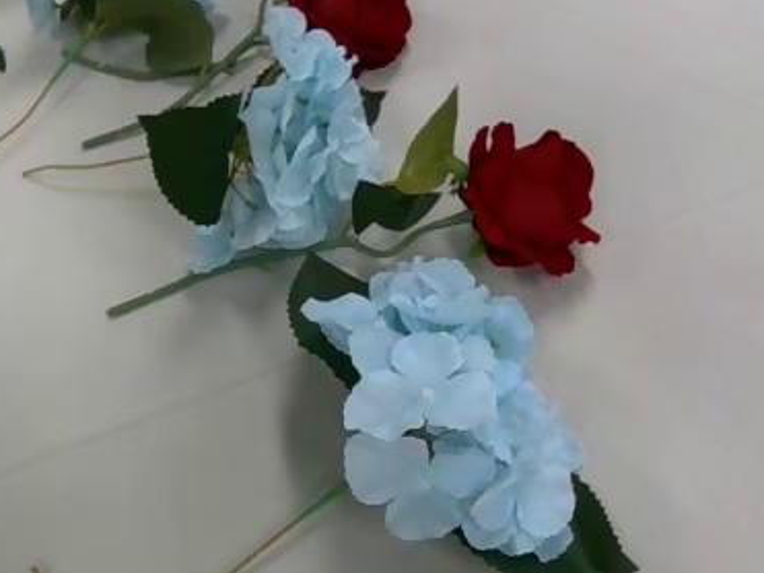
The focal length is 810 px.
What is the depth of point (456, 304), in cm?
37.9
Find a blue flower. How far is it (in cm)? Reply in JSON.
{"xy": [445, 398], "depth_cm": 34.8}
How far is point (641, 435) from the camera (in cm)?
41.6
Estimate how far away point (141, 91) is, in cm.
64.2
